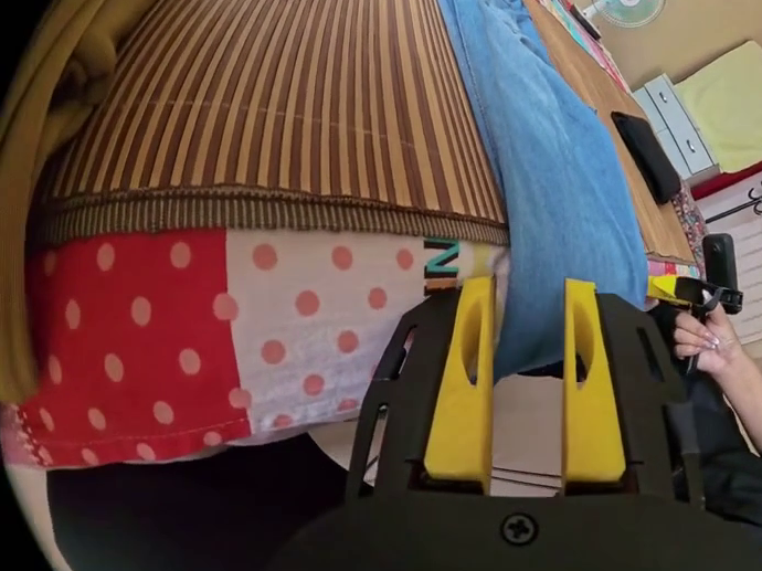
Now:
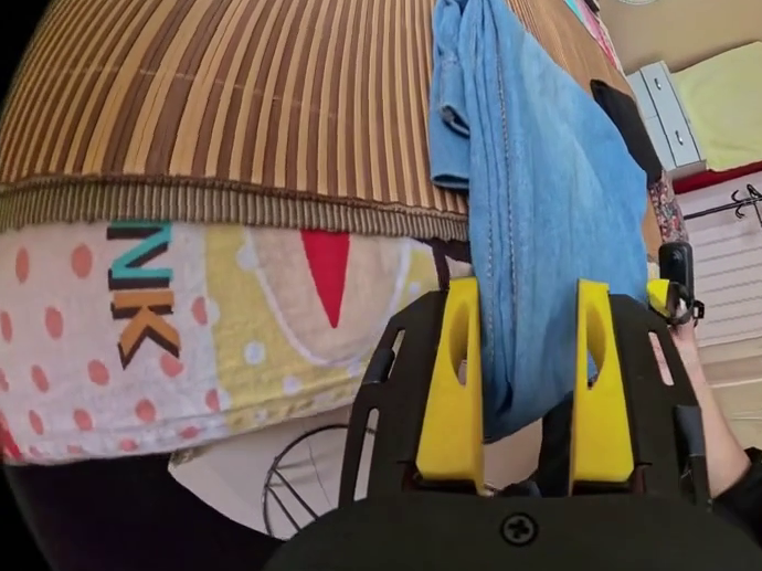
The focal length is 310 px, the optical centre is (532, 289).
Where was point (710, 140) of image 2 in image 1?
[720, 144]
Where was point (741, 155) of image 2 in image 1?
[751, 153]
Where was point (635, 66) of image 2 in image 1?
[639, 84]
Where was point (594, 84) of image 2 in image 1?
[615, 116]
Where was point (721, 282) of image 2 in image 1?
[750, 279]
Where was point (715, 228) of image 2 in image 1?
[736, 227]
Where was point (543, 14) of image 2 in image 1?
[566, 62]
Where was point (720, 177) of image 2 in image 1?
[735, 178]
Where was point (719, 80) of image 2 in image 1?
[720, 84]
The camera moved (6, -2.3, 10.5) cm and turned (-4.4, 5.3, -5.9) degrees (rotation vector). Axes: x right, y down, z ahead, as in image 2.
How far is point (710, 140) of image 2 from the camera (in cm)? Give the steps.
Match in image 1: (720, 144)
Lens distortion: too large to triangulate
Depth ≈ 187.4 cm
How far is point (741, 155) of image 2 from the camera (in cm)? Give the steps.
Match in image 1: (751, 153)
Lens distortion: too large to triangulate
Depth ≈ 179.4 cm
